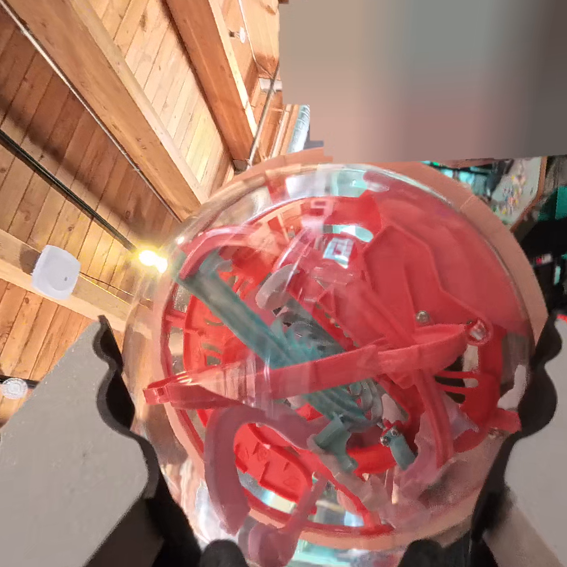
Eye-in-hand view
The spot at (326,529) lies at roughly 11 centimeters from the camera.
The distance between the lens and the spot at (115,318) is 275 centimeters.
Of the spot at (86,160) and the spot at (473,562), the one in front from the camera's view is the spot at (473,562).
By my estimate, the spot at (153,168) is 337 centimeters from the camera.
Relative to the camera, the spot at (165,86) sits at a depth of 365 centimeters.
The camera is separated from the spot at (83,283) by 244 centimeters.
